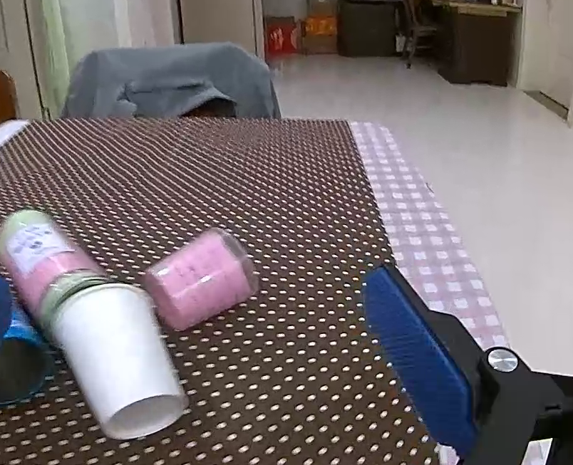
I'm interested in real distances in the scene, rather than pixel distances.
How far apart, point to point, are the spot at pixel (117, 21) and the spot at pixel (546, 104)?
336.9 cm

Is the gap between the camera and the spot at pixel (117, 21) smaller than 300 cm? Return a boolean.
true

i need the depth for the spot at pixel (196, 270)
31.9 cm

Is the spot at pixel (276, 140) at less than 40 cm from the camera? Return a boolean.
false

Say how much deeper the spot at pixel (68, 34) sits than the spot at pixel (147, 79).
108.8 cm

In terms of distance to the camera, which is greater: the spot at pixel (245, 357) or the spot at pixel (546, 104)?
the spot at pixel (546, 104)

